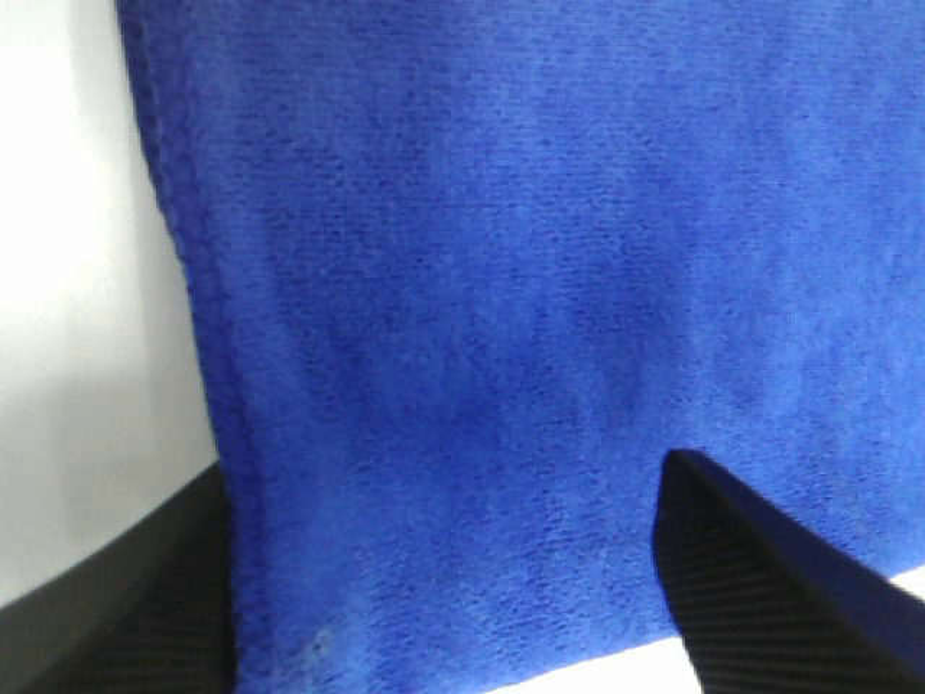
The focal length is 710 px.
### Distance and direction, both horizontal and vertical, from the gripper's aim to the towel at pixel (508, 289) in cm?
right by 0.9 cm, up by 3.3 cm

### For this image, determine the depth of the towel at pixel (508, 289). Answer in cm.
12.3 cm

